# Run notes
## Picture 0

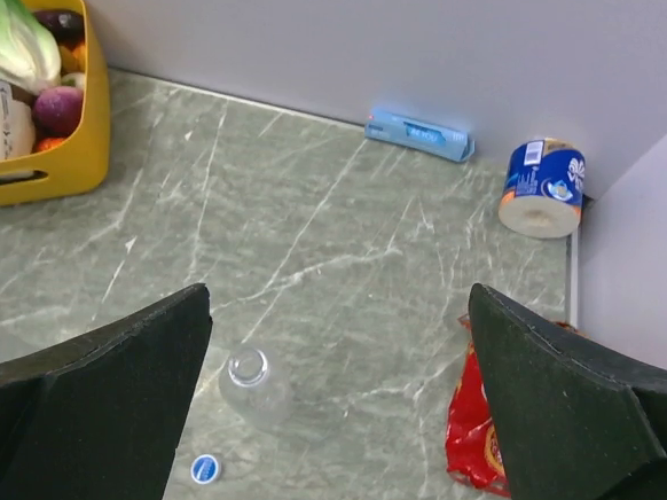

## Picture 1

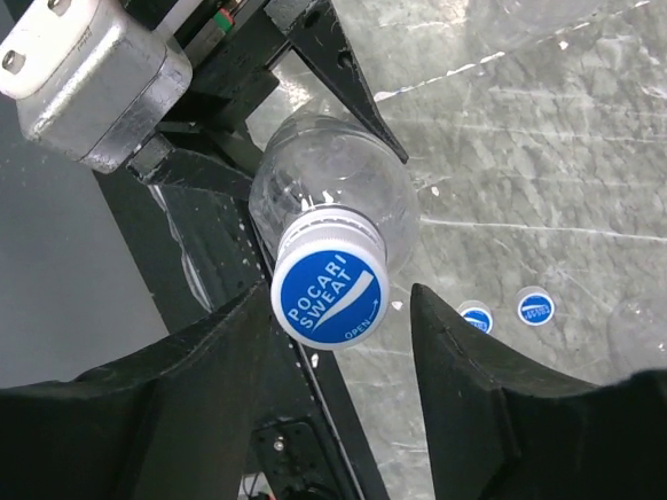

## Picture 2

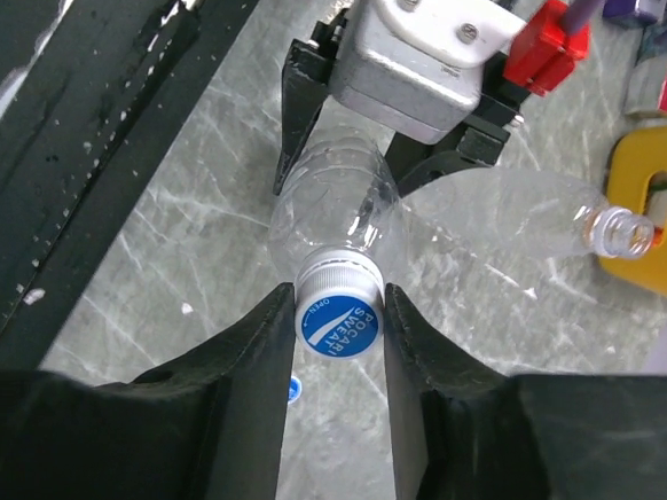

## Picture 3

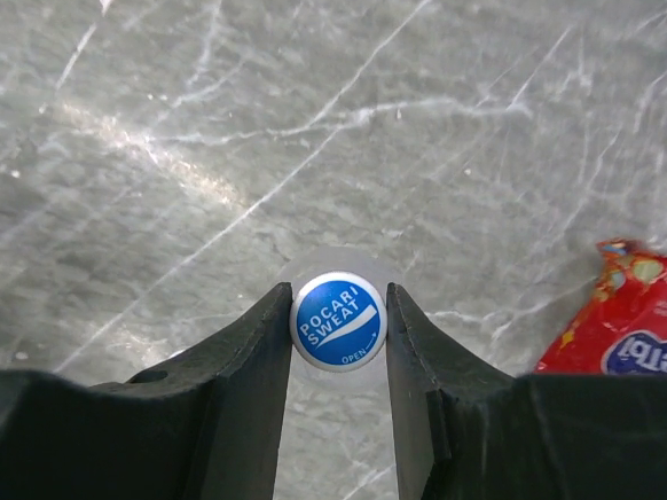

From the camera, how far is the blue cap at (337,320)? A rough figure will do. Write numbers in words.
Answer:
one hundred thirty-three millimetres
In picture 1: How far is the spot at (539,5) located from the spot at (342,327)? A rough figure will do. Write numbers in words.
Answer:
three hundred nineteen millimetres
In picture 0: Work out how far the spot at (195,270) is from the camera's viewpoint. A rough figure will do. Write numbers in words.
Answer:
six hundred eleven millimetres
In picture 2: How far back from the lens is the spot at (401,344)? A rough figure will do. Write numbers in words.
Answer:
ninety-five millimetres
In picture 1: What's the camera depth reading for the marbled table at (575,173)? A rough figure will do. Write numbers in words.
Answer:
three hundred forty-one millimetres
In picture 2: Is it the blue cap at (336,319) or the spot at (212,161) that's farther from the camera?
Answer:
the spot at (212,161)
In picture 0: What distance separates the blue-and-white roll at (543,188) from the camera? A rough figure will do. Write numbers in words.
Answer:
five hundred seventy-one millimetres
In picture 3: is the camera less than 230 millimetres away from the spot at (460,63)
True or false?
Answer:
false
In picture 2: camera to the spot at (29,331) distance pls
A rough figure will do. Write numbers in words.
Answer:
three hundred thirty-nine millimetres
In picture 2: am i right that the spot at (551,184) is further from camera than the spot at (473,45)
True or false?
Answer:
true
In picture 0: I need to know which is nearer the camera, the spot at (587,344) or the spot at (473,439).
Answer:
the spot at (587,344)
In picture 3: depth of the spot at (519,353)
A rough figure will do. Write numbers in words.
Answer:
three hundred seventy-six millimetres
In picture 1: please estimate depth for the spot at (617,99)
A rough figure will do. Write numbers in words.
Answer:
three hundred twenty-one millimetres
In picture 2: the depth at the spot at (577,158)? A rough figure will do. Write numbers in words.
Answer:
five hundred five millimetres
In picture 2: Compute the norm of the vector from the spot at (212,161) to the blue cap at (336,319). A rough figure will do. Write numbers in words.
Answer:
two hundred fifty-four millimetres
